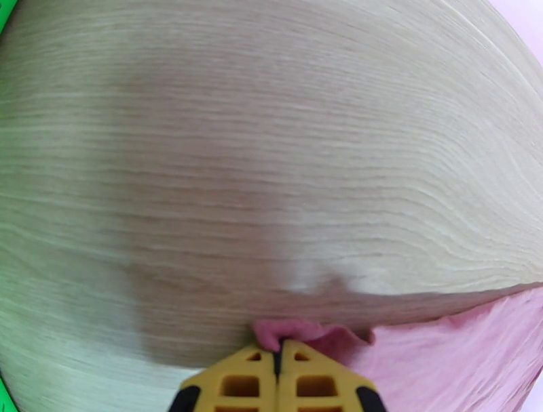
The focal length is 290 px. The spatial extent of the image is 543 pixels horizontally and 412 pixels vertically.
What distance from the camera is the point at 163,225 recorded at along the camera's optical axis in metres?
0.08

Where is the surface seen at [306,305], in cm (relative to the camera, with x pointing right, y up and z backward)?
(1.1, -3.1, -9.1)

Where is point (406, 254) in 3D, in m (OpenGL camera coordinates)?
(0.050, -0.016, -0.099)

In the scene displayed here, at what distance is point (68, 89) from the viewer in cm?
6.0

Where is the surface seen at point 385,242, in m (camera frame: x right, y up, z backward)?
(0.039, -0.011, -0.095)

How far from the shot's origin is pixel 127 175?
7.1 centimetres

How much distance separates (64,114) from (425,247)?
13.5cm

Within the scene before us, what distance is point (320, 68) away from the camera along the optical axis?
0.08 meters

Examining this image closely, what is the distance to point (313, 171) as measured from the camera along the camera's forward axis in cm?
8.4

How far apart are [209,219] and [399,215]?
0.213 feet

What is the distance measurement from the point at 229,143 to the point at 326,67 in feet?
0.13

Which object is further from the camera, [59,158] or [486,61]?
[486,61]

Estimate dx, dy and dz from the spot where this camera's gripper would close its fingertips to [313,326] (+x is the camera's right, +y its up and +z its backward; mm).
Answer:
(11, 9, -1)

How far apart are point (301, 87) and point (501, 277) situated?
0.16 meters

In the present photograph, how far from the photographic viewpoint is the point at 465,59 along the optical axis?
0.09 meters

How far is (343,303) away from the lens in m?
0.10

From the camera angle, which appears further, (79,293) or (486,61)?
(486,61)

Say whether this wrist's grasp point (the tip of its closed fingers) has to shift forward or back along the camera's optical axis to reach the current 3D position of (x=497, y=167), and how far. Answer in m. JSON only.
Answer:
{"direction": "forward", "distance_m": 0.019}

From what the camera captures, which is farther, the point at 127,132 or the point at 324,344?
the point at 324,344

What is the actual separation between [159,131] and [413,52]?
0.09 meters

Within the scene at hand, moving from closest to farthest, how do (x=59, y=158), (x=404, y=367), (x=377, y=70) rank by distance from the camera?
(x=59, y=158), (x=377, y=70), (x=404, y=367)

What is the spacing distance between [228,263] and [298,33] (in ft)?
0.24

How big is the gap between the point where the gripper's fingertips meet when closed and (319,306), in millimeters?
21

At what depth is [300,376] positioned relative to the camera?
68 millimetres

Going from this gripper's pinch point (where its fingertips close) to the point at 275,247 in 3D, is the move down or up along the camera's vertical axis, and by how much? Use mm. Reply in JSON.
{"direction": "up", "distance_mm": 38}

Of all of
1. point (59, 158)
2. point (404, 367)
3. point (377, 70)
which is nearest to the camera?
point (59, 158)

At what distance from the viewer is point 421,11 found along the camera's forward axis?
0.276 ft
